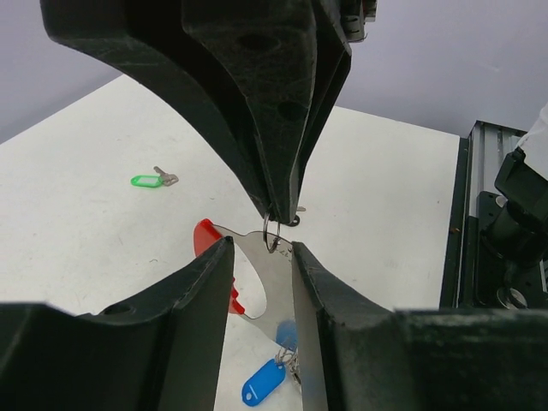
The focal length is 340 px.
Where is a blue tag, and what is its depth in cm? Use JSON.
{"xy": [269, 377], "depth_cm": 30.7}
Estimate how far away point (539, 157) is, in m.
0.31
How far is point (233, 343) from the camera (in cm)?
33.6
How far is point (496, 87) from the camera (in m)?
0.57
